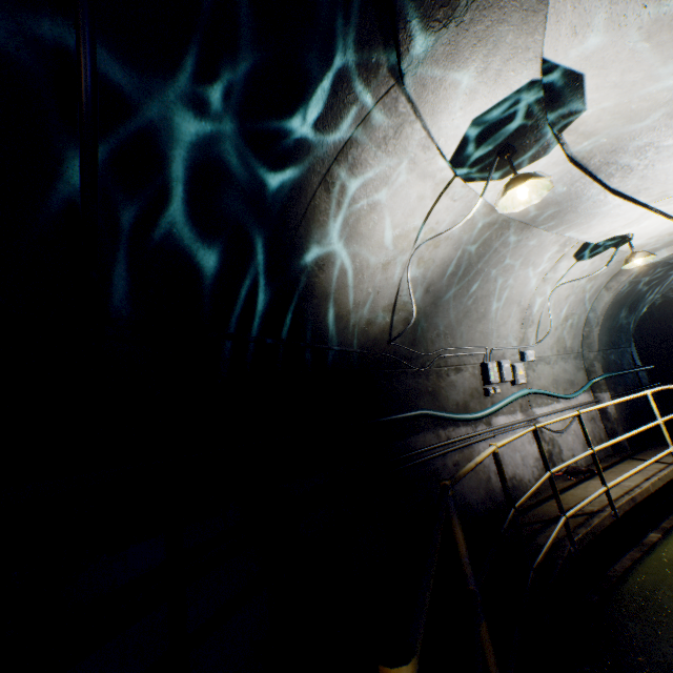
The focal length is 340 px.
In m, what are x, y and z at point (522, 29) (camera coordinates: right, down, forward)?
(1.15, -1.89, 2.08)

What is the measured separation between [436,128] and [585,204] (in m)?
2.87

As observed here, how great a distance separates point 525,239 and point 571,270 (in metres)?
2.14

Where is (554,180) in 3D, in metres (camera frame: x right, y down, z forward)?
(2.38, -1.70, 3.67)

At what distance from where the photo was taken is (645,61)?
7.61 ft

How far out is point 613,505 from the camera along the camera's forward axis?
14.0 ft

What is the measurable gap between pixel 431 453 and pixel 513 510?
1692 mm

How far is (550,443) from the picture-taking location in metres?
6.39

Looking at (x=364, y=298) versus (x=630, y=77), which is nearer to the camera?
(x=630, y=77)

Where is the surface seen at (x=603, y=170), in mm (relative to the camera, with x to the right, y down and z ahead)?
(3036, -1886, 3832)

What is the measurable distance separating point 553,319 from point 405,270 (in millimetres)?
4685

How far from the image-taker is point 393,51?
2.16 metres

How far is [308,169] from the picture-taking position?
2.50 m

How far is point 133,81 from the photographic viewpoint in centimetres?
144

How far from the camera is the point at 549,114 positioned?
288cm

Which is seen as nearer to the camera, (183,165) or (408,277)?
(183,165)

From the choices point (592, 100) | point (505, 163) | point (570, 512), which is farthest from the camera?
point (570, 512)

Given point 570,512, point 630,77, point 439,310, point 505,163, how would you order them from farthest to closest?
point 439,310
point 570,512
point 505,163
point 630,77

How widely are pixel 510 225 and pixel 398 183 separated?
232 centimetres

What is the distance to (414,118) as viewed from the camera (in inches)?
105

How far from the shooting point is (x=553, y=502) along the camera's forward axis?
497 cm

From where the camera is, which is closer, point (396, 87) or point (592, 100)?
point (396, 87)

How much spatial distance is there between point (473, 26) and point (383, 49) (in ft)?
1.76
